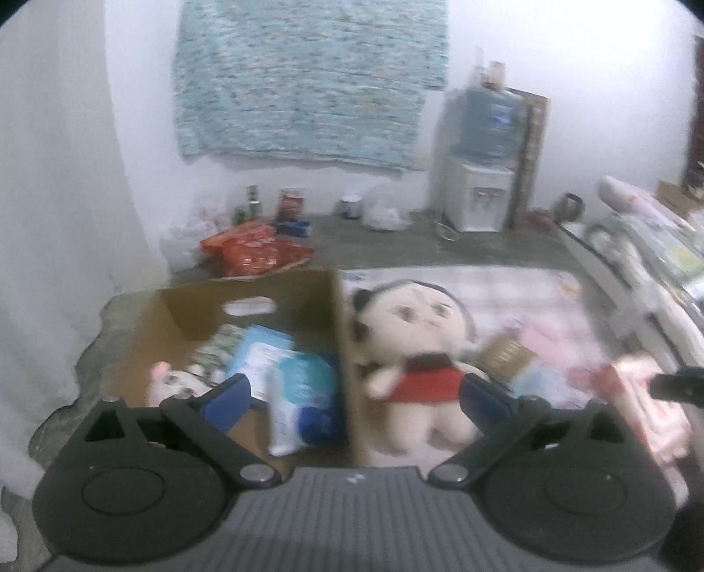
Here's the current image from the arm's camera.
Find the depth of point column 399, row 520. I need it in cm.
about 4.7 cm
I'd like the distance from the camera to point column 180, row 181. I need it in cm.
about 145.2 cm
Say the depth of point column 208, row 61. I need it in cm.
about 117.3 cm
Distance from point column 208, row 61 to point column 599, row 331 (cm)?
about 182.5 cm
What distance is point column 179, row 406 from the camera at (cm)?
about 8.5 cm
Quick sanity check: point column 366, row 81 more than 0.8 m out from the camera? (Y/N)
Y
